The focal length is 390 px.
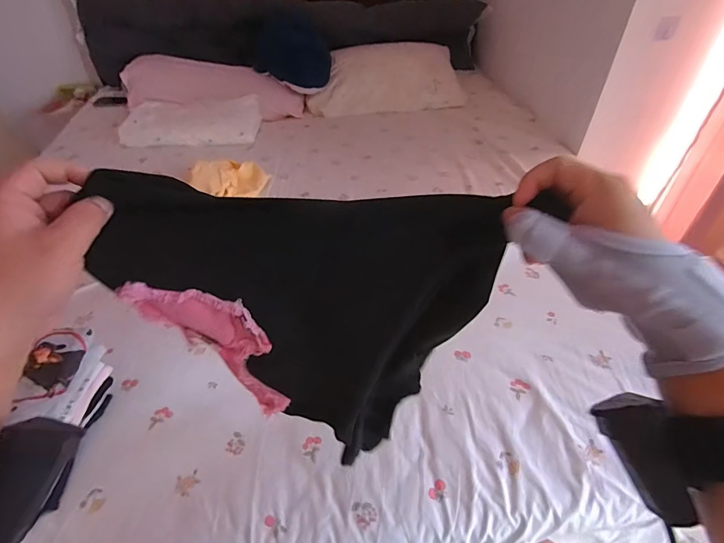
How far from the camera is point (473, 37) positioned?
1.822 metres

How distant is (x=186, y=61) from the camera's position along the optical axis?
1.516 m

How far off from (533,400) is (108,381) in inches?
27.39

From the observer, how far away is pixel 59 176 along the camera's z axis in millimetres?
274

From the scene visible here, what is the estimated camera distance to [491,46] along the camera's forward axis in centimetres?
164.1

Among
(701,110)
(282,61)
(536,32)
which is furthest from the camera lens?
(282,61)

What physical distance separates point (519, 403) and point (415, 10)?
1654 mm

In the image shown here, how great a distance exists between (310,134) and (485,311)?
1.021m

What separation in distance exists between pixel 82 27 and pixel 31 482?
2.069 m

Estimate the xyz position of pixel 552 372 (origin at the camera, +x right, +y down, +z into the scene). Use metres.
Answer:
(0.325, 0.172, 0.666)

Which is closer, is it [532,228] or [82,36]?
[532,228]

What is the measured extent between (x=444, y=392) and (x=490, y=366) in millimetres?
105

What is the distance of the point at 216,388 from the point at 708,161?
4.737ft

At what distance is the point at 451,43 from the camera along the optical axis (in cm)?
182.1

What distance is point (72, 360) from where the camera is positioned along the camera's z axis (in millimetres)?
587

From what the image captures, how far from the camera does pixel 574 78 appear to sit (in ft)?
4.086

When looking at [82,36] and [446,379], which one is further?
[82,36]

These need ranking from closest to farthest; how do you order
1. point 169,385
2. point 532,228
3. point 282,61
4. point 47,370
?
1. point 532,228
2. point 47,370
3. point 169,385
4. point 282,61

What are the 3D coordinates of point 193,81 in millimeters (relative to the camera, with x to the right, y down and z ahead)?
(-666, -755, 1551)

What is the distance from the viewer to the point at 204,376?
699mm

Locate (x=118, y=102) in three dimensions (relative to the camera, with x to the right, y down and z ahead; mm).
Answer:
(-1005, -699, 1616)

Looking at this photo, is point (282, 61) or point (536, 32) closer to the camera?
point (536, 32)

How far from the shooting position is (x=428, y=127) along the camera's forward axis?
4.816 ft
